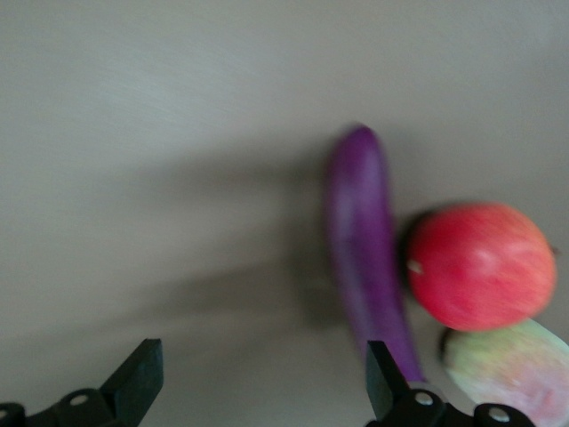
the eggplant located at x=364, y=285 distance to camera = 21.2 cm.
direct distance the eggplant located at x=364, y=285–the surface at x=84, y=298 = 17.4 cm.
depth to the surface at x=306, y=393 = 25.6 cm.
